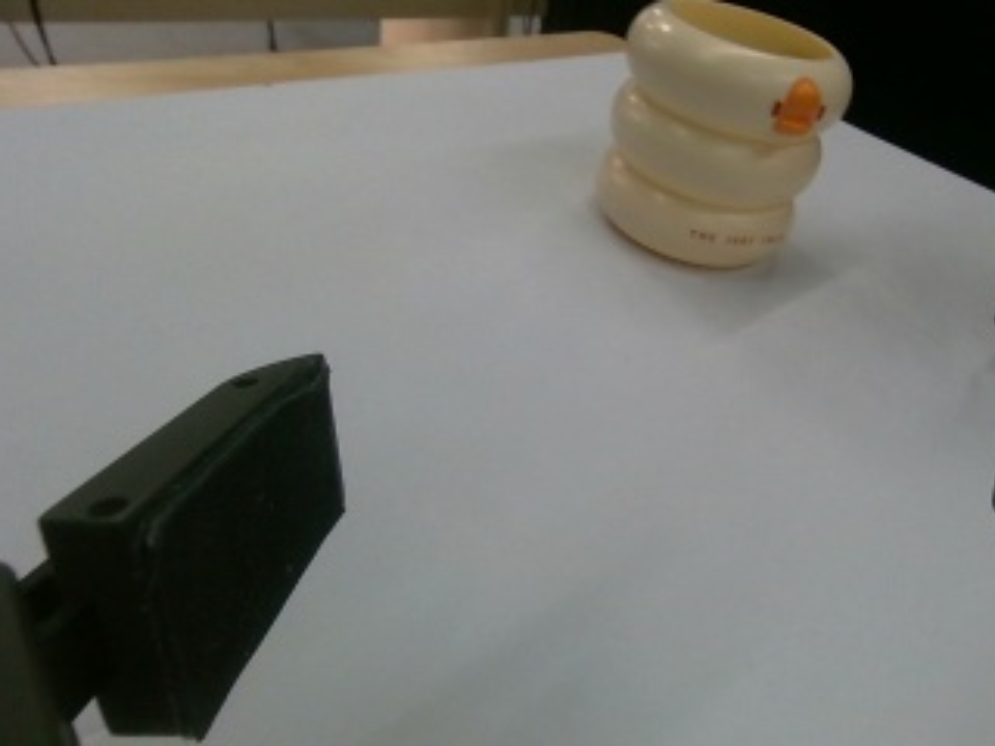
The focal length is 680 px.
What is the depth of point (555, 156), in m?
0.391
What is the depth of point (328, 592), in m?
0.173
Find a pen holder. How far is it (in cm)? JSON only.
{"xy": [735, 88], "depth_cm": 27.2}
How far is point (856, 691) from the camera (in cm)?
18.3
